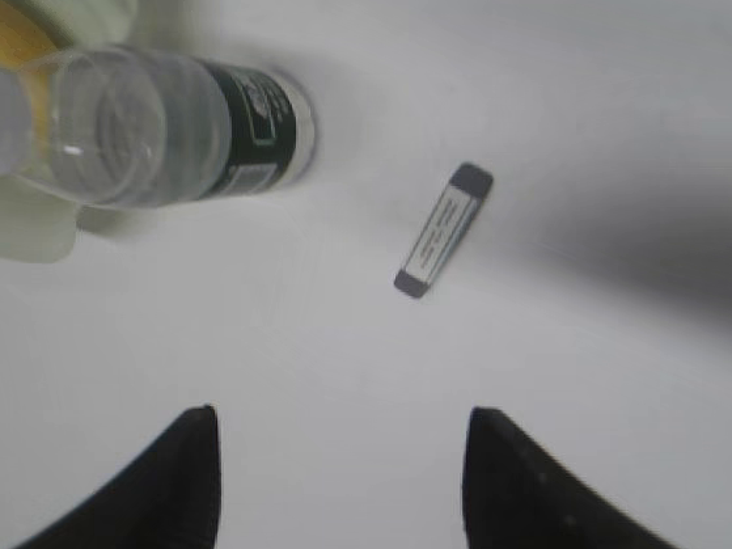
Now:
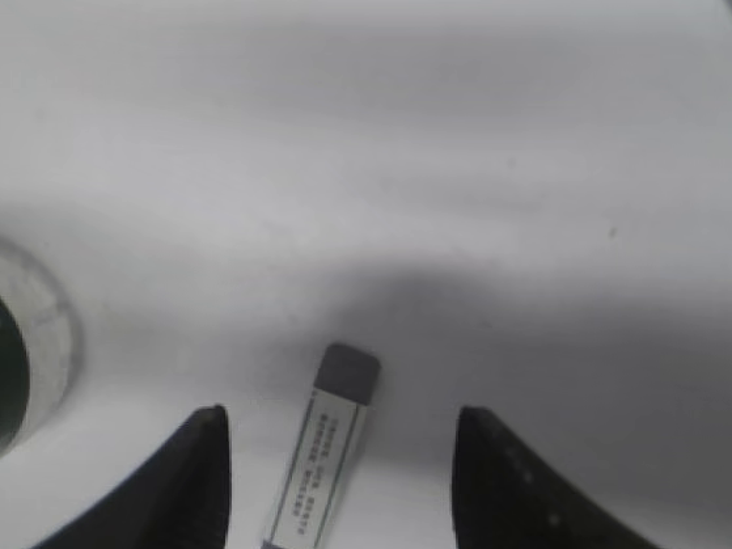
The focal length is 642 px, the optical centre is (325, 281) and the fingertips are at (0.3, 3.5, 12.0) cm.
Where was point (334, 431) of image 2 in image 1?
[454, 211]
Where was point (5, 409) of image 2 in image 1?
[283, 157]
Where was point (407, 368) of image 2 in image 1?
[508, 185]
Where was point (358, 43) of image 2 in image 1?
out of view
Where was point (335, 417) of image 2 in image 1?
[456, 203]
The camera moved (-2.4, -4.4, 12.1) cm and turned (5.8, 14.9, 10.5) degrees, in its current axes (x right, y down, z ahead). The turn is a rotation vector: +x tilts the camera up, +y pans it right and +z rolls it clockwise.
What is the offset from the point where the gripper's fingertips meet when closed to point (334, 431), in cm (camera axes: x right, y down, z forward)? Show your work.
In image 1: (454, 211)
Lens distortion: small
Corrected for the turn = (454, 211) rotated by (-5.8, -14.9, -10.5) degrees = (277, 270)
Shift in y = 270 − 431 = -161 px
Pixels from centre = 270 − 281 = -11 px
Depth = (focal length × move down − pixels from centre × move ahead) / shift = (642 × (-4.4) − (-11) × 12.1) / (-161) = (-2824.8 − (-133.1)) / (-161) = -2691.7 / (-161) = 16.7 cm
Right of the camera = (x − centre x) × depth / focal length = (334 − 325) × 16.7 / 642 = 0.2 cm
Down from the camera = (y − centre y) × depth / focal length = (431 − 281) × 16.7 / 642 = 3.9 cm
From the fingertips = (right, down, depth) − fingertips = (0.2, 3.9, 16.7) − (0.3, 3.5, 12.0) = (-0.1, 0.4, 4.7) cm
Between the fingers? no
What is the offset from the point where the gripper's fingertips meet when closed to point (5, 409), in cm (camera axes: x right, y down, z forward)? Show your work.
In image 1: (283, 157)
Lens distortion: small
Corrected for the turn = (283, 157) rotated by (-5.8, -14.9, -10.5) degrees = (94, 244)
Shift in y = 244 − 409 = -165 px
Pixels from centre = 244 − 281 = -37 px
Depth = (focal length × move down − pixels from centre × move ahead) / shift = (642 × (-4.4) − (-37) × 12.1) / (-165) = (-2824.8 − (-447.7)) / (-165) = -2377.1 / (-165) = 14.4 cm
Right of the camera = (x − centre x) × depth / focal length = (5 − 325) × 14.4 / 642 = -7.2 cm
Down from the camera = (y − centre y) × depth / focal length = (409 − 281) × 14.4 / 642 = 2.9 cm
From the fingertips = (right, down, depth) − fingertips = (-7.2, 2.9, 14.4) − (0.3, 3.5, 12.0) = (-7.5, -0.6, 2.4) cm
Between the fingers? no
